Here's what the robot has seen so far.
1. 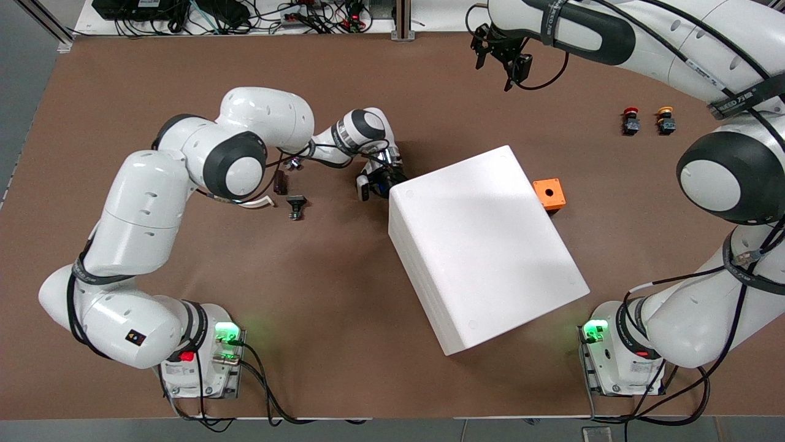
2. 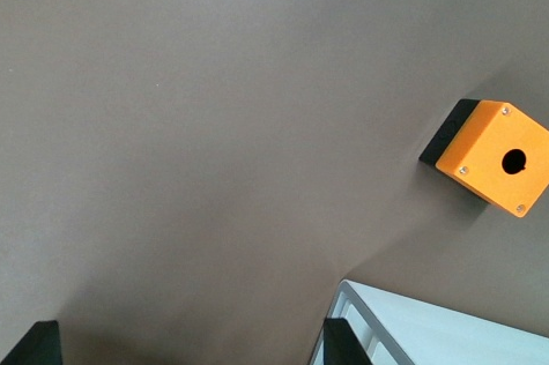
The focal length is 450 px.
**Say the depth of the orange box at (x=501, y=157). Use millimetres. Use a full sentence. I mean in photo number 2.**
The camera depth at the orange box at (x=501, y=157) is 367 mm.

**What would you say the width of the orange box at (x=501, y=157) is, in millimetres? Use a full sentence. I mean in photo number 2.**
The width of the orange box at (x=501, y=157) is 85 mm.

